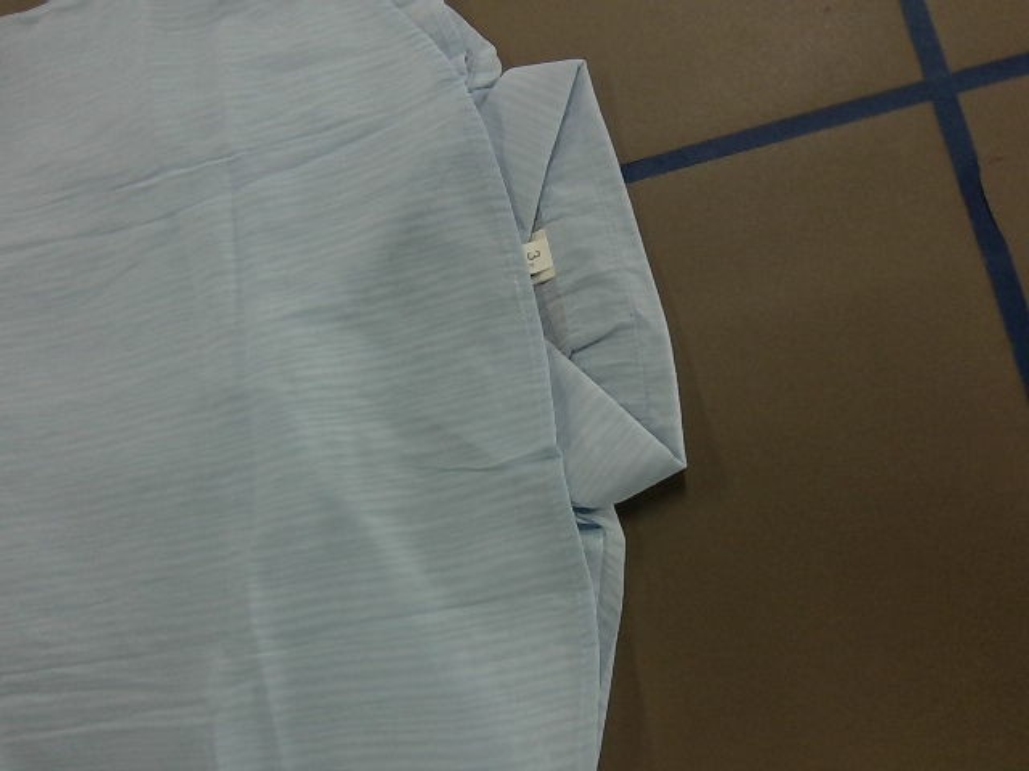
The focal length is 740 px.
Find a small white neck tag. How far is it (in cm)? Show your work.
Position in the image: (537, 249)
Edge pixels: (533, 233), (544, 280)
Span in the image = sqrt((544 - 533)^2 + (280 - 233)^2) = 48 px
Physical span ≈ 2.3 cm
Distance from the camera = focal length * physical span / span in the image = 740 * 2.3 / 48 = 35.5 cm
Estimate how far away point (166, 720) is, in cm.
34.6
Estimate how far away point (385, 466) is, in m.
0.342
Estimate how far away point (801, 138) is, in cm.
32.0
